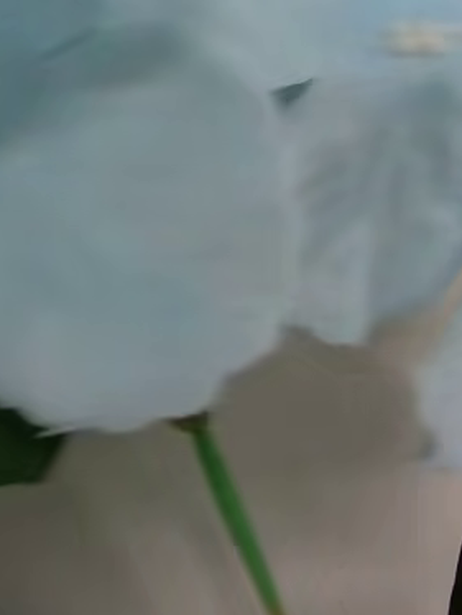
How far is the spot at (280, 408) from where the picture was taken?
16.4 cm
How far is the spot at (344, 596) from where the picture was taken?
16.5 cm
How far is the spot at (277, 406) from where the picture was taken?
16.3 cm
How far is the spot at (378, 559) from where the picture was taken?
17.0 cm
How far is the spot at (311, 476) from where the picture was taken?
16.5 cm
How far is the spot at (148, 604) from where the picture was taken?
14.6 cm
